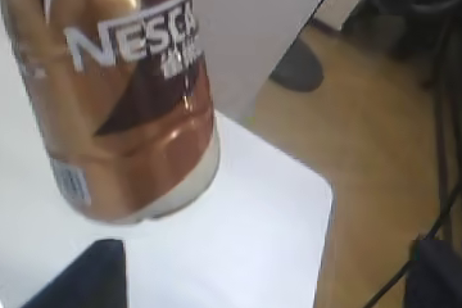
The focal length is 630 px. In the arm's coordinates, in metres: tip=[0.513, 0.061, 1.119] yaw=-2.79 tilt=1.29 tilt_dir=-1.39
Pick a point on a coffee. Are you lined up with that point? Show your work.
Coffee: at (108, 60)
Going straight down, the gripper lands: below the image
Error right in the image ~ -0.037 m
Error up in the image ~ 0.086 m
Image right, in the arm's axes = (cos(yaw), sin(yaw)) = (cos(-2.79), sin(-2.79)) = (-0.939, -0.344)
Image up, in the arm's axes = (-sin(yaw), cos(yaw)) = (0.344, -0.939)
Move = error right * image right + error up * image up = -0.037 * (-0.939, -0.344) + 0.086 * (0.344, -0.939) = (0.064, -0.068) m
Target = tip + move = (0.513, 0.061) + (0.064, -0.068) = (0.577, -0.007) m
Distance to move = sqrt(0.064**2 + (-0.068)**2) = 0.093 m
Lined up (within 0.02 m)? 0.093 >= 0.02, so no
